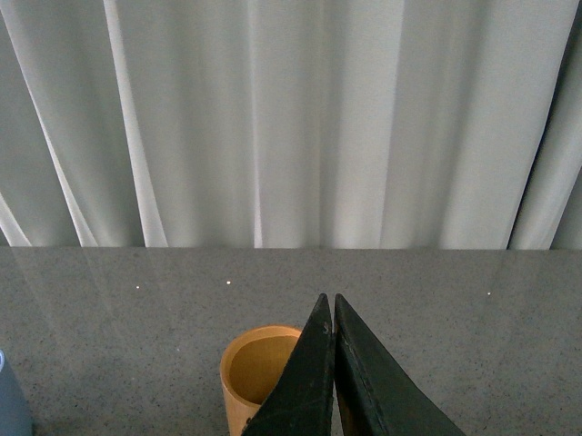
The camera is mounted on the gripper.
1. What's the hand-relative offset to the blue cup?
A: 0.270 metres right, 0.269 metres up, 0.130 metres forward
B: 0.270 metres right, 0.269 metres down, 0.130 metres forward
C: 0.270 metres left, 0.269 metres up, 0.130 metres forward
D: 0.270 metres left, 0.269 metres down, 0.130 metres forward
D
